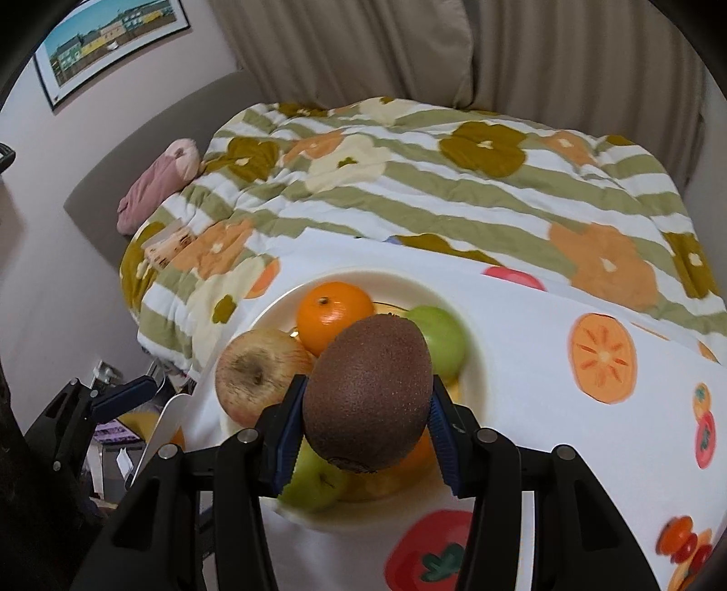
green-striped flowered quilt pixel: x=454, y=181
